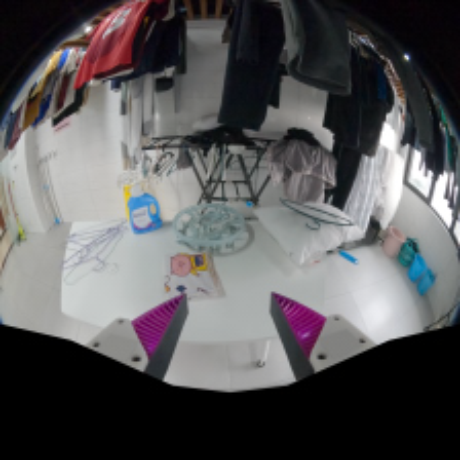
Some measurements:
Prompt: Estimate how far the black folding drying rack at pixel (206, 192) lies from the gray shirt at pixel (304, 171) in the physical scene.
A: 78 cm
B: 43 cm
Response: A

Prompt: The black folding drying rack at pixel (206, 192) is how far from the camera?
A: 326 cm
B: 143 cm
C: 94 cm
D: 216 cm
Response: B

